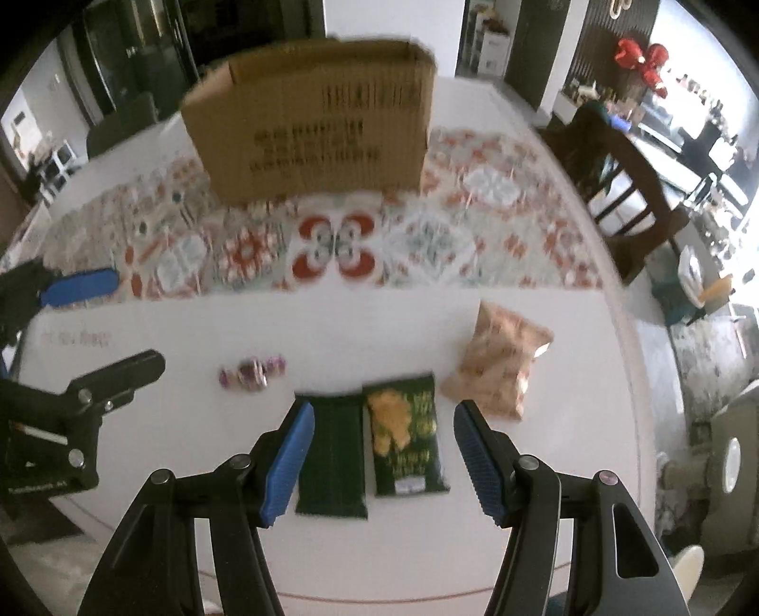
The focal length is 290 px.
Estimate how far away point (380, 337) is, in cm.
22.8
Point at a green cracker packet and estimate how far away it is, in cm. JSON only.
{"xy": [402, 407], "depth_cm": 19.5}
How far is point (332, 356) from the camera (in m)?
0.222
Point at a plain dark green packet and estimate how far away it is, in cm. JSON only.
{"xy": [333, 484], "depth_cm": 17.7}
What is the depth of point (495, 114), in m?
0.397
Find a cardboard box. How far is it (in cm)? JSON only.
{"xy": [328, 114], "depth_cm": 19.7}
